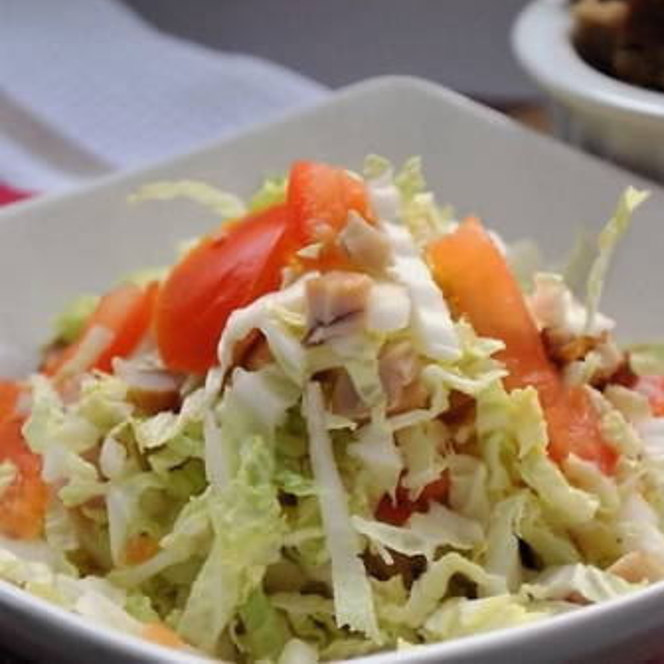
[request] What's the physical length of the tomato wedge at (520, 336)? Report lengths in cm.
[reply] ~5.2 cm
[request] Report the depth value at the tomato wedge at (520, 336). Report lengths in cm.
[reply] ~46.3 cm
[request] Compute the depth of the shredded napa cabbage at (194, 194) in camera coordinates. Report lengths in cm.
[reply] ~50.7 cm
